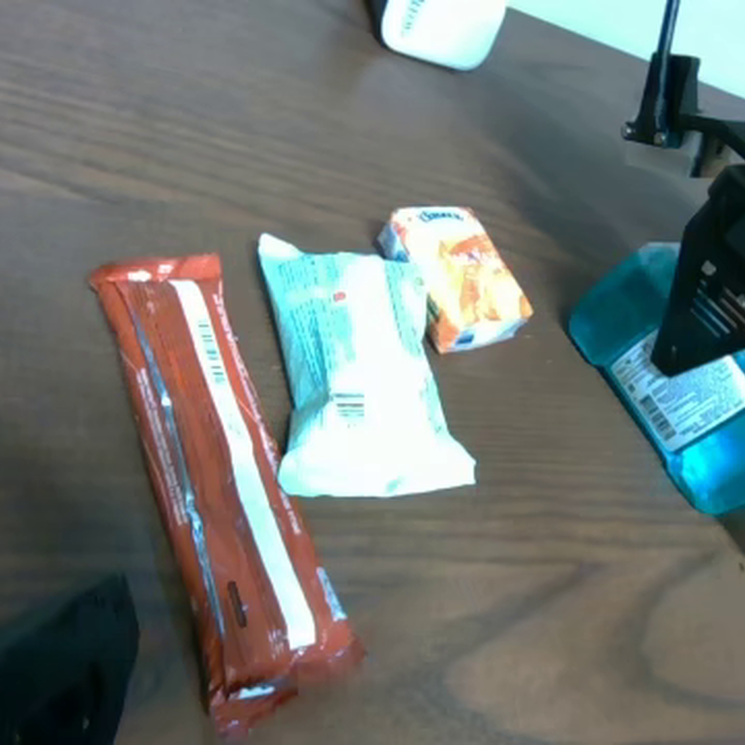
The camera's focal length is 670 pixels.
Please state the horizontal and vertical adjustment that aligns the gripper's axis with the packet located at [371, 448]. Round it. Move the gripper 0.03 m to the left and 0.06 m down.
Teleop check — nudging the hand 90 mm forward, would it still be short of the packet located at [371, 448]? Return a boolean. True
